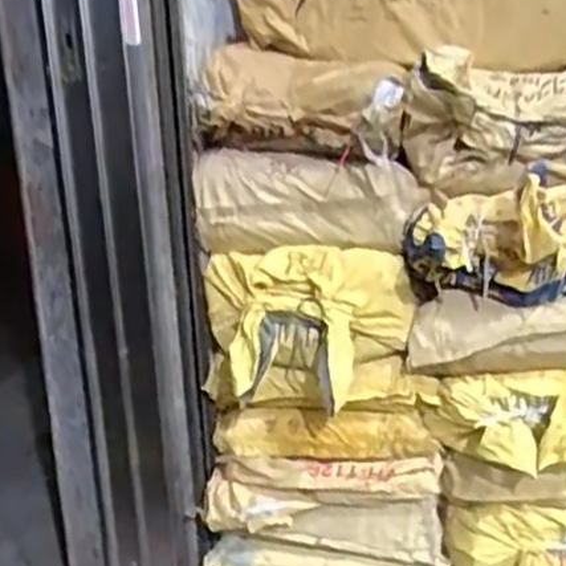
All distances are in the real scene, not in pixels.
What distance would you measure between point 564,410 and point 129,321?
826 mm

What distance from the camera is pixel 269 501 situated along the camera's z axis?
5.165ft

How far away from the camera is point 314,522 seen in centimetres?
159.5

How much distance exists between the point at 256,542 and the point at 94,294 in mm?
577

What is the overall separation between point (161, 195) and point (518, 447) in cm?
78.8

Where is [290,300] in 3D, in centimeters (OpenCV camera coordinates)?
(1.4, 3.1, 152.5)

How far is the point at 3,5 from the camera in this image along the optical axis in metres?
1.63

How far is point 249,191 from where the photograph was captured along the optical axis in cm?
156.2

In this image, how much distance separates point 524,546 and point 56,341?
3.214ft

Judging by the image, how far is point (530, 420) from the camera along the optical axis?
151.3cm

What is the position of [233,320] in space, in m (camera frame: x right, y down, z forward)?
(-0.089, 0.068, 1.563)

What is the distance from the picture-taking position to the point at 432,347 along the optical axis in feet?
4.96

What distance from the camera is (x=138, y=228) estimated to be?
5.316ft

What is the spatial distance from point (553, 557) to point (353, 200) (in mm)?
709

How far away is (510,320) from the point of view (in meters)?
1.46

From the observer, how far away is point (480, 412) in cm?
148.6

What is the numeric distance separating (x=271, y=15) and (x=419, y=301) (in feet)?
2.06

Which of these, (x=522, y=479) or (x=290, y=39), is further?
(x=290, y=39)

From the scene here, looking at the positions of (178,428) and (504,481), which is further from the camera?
(178,428)

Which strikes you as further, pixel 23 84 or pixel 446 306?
pixel 23 84

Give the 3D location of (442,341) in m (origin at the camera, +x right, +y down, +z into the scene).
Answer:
(0.279, 0.102, 1.499)
